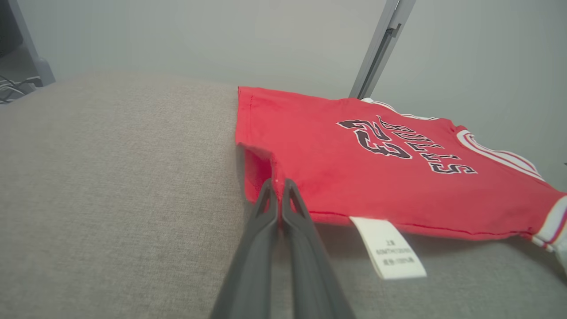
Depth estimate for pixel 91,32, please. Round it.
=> 49 centimeters
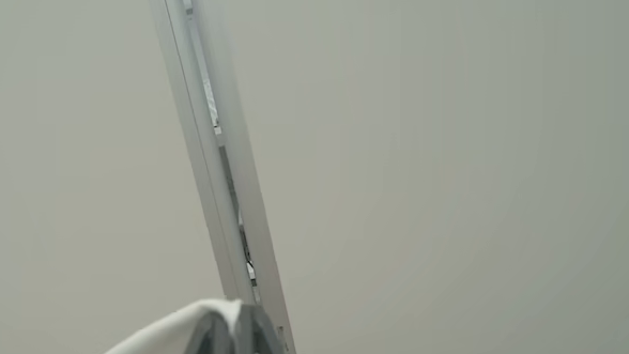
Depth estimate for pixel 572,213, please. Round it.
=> 60 centimeters
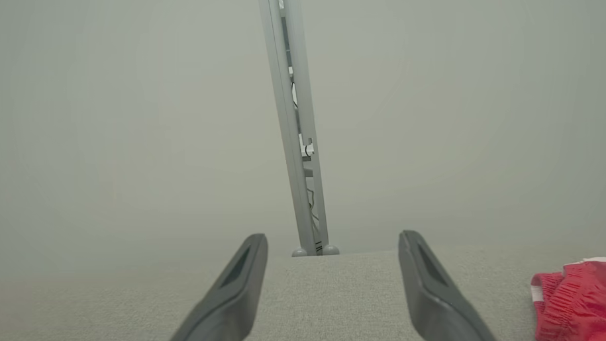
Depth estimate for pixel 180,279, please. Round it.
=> 44 centimeters
